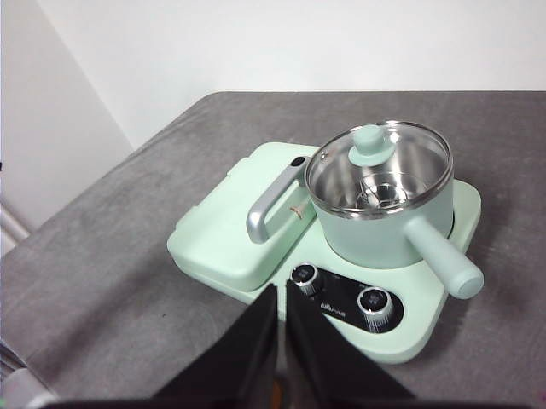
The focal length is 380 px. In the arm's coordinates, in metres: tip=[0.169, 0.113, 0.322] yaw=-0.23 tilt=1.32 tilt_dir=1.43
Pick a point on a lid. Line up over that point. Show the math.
Lid: at (380, 169)
Going straight down, the gripper lands: below the picture
Gap right in the picture ~ 0.063 m
Gap up in the picture ~ 0.284 m
Picture right, in the arm's axes = (cos(yaw), sin(yaw)) = (cos(-0.23), sin(-0.23)) = (0.974, -0.228)
Picture up, in the arm's axes = (-sin(yaw), cos(yaw)) = (0.228, 0.974)
Move = gap right * picture right + gap up * picture up = 0.063 * (0.974, -0.228) + 0.284 * (0.228, 0.974) = (0.126, 0.262) m
Goal = tip + move = (0.169, 0.113) + (0.126, 0.262) = (0.295, 0.375) m
Distance to move = sqrt(0.126**2 + 0.262**2) = 0.291 m
Lined up already (within 0.02 m)? 0.291 >= 0.02, so no
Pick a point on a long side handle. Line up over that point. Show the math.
Long side handle: at (257, 230)
Going straight down, the gripper lands: below the picture
Gap right in the picture ~ -0.092 m
Gap up in the picture ~ 0.266 m
Picture right, in the arm's axes = (cos(yaw), sin(yaw)) = (cos(-0.23), sin(-0.23)) = (0.974, -0.228)
Picture up, in the arm's axes = (-sin(yaw), cos(yaw)) = (0.228, 0.974)
Move = gap right * picture right + gap up * picture up = -0.092 * (0.974, -0.228) + 0.266 * (0.228, 0.974) = (-0.029, 0.280) m
Goal = tip + move = (0.169, 0.113) + (-0.029, 0.280) = (0.140, 0.393) m
Distance to move = sqrt((-0.029)**2 + 0.280**2) = 0.281 m
Lined up already (within 0.02 m)? 0.281 >= 0.02, so no
